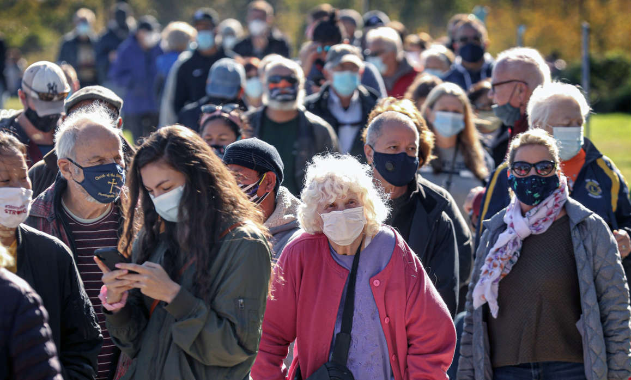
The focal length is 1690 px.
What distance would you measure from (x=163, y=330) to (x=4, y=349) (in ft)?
4.62

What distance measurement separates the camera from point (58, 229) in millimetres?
8624

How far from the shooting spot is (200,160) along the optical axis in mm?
7156

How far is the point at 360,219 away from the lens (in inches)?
312

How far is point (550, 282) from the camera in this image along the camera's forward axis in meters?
9.05

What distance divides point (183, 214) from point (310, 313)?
112 centimetres

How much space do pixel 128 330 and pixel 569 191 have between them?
4.37 m

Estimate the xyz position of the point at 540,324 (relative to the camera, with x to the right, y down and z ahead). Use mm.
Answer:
(1204, 723, 9064)

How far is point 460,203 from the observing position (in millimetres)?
13634

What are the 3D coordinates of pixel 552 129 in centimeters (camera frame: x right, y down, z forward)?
(148, -38, 1059)

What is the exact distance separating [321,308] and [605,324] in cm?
189

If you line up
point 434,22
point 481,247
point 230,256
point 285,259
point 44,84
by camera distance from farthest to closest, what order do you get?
point 434,22 → point 44,84 → point 481,247 → point 285,259 → point 230,256

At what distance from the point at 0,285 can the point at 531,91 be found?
738 centimetres

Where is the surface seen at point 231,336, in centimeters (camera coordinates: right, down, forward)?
(-34, 59, 674)

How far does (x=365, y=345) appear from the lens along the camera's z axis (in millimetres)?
7685

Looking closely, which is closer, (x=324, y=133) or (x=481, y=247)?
(x=481, y=247)

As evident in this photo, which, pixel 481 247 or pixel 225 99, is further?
pixel 225 99

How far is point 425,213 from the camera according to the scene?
10165mm

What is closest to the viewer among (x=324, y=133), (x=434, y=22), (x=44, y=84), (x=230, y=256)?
(x=230, y=256)

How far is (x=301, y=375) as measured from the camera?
7.96m

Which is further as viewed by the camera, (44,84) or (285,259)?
(44,84)

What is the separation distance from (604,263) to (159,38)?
22.1m

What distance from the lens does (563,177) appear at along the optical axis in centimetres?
936
